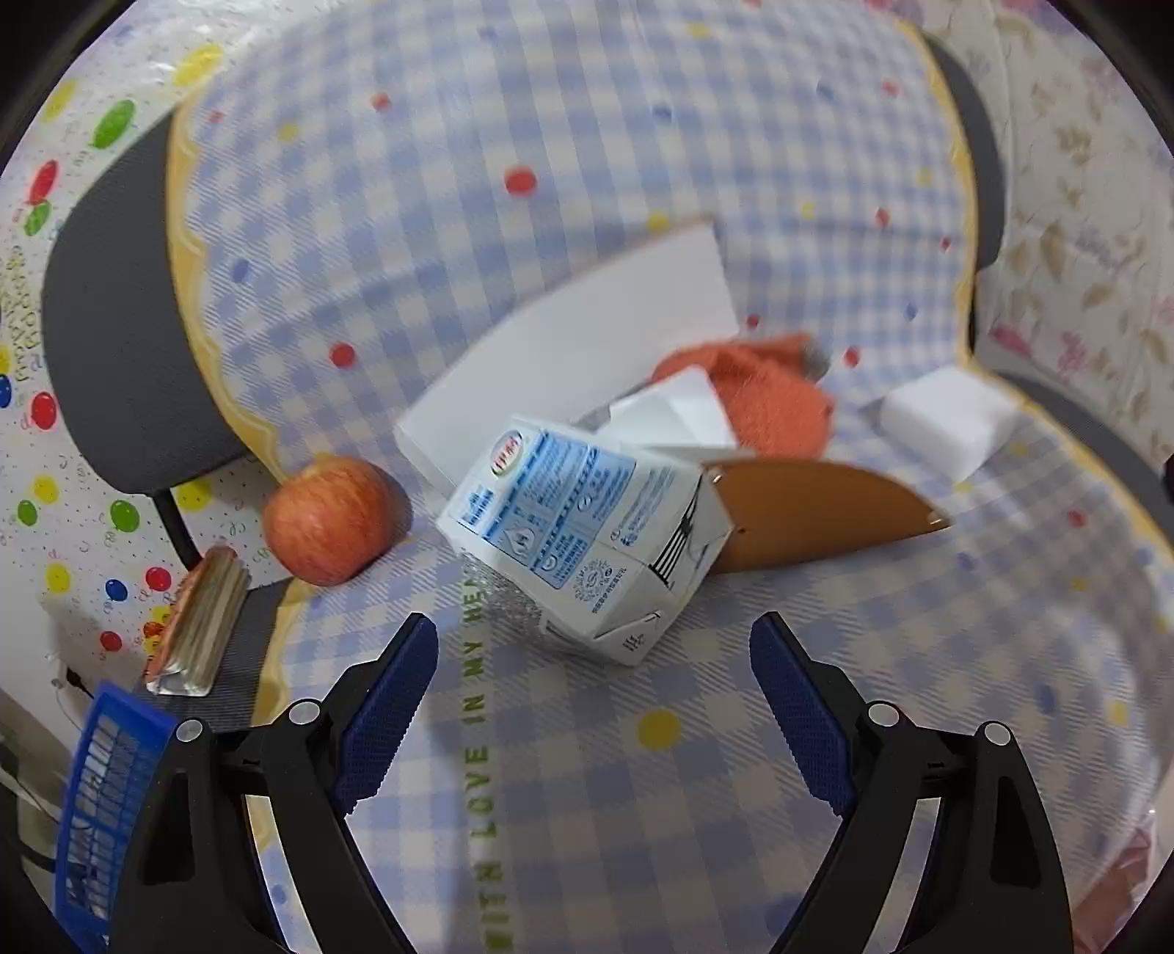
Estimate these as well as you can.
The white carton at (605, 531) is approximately 64 mm in width.
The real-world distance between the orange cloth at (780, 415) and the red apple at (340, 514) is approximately 235 mm.
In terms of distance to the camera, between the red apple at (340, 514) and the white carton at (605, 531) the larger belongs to the red apple.
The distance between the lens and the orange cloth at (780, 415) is 211 mm.
